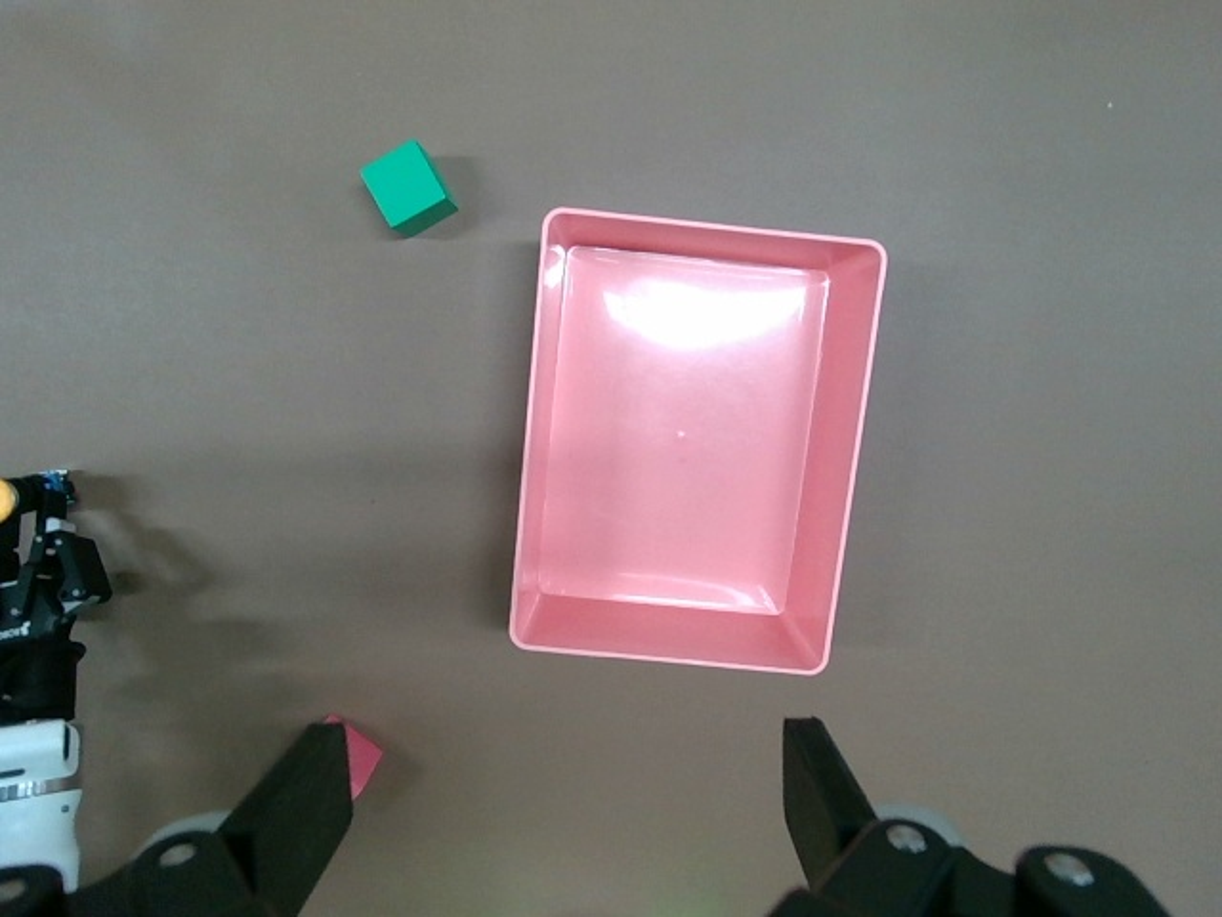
1. Up or down: where is the pink tray at pixel (x=707, y=352) in the image relative to the green cube at pixel (x=405, y=182)?
down
2. In the frame, is the green cube at pixel (x=405, y=182) to the right or to the left of the pink tray at pixel (x=707, y=352)?
left
3. Would you say the green cube at pixel (x=405, y=182) is narrower than 0.07 m? (yes/no)
Yes.
